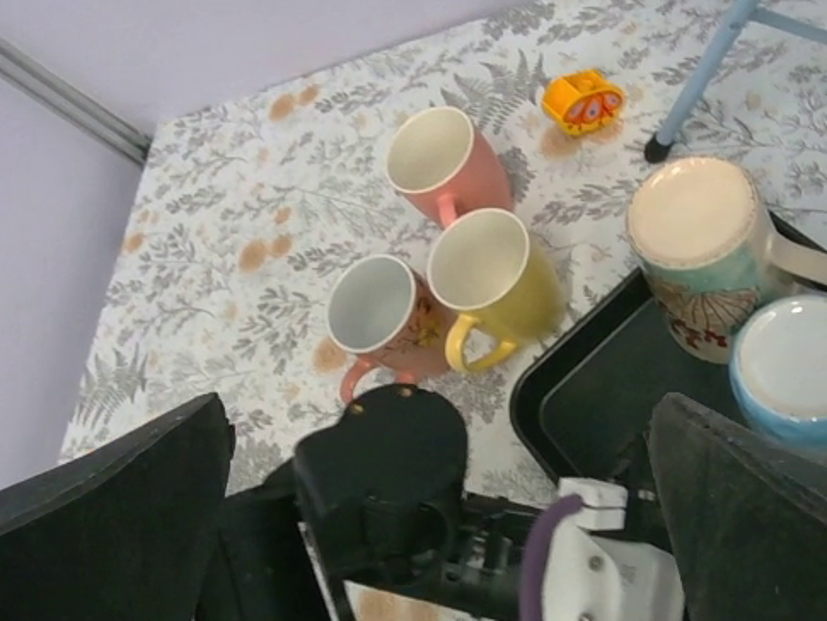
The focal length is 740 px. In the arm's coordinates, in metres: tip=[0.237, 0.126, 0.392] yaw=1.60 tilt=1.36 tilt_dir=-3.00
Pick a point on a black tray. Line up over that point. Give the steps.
Black tray: pixel (592, 388)
Spot straight below the gripper: (644, 528)
Gap right in the picture ≈ -0.089 m
Gap up in the picture ≈ 0.149 m
Picture right, in the arm's axes = (cos(yaw), sin(yaw)) = (cos(1.60), sin(1.60)) = (-0.029, 1.000)
Picture up, in the arm's axes = (-sin(yaw), cos(yaw)) = (-1.000, -0.029)
Move = gap right × picture right + gap up × picture up = -0.089 × (-0.029, 1.000) + 0.149 × (-1.000, -0.029) = (-0.146, -0.093) m
New position = tip + move = (0.237, 0.126) + (-0.146, -0.093) = (0.091, 0.033) m
Distance to move = √((-0.146)² + (-0.093)²) = 0.173 m
Lined up already (within 0.02 m)? 0.173 ≥ 0.02, so no
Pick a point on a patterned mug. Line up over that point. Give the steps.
Patterned mug: pixel (382, 345)
Spot straight below the gripper: (644, 528)
Gap right in the picture ≈ -0.208 m
Gap up in the picture ≈ 0.171 m
Picture right, in the arm's axes = (cos(yaw), sin(yaw)) = (cos(1.60), sin(1.60)) = (-0.029, 1.000)
Picture up, in the arm's axes = (-sin(yaw), cos(yaw)) = (-1.000, -0.029)
Move = gap right × picture right + gap up × picture up = -0.208 × (-0.029, 1.000) + 0.171 × (-1.000, -0.029) = (-0.165, -0.213) m
New position = tip + move = (0.237, 0.126) + (-0.165, -0.213) = (0.072, -0.087) m
Distance to move = √((-0.165)² + (-0.213)²) = 0.269 m
Lined up already (within 0.02 m)? 0.269 ≥ 0.02, so no
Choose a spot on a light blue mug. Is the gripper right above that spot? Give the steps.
Light blue mug: pixel (824, 379)
Spot straight below the gripper: (644, 528)
Gap right in the picture ≈ 0.068 m
Gap up in the picture ≈ 0.095 m
Picture right, in the arm's axes = (cos(yaw), sin(yaw)) = (cos(1.60), sin(1.60)) = (-0.029, 1.000)
Picture up, in the arm's axes = (-sin(yaw), cos(yaw)) = (-1.000, -0.029)
Move = gap right × picture right + gap up × picture up = 0.068 × (-0.029, 1.000) + 0.095 × (-1.000, -0.029) = (-0.097, 0.065) m
New position = tip + move = (0.237, 0.126) + (-0.097, 0.065) = (0.140, 0.191) m
Distance to move = √((-0.097)² + 0.065²) = 0.117 m
Lined up (within 0.02 m)? 0.117 ≥ 0.02, so no
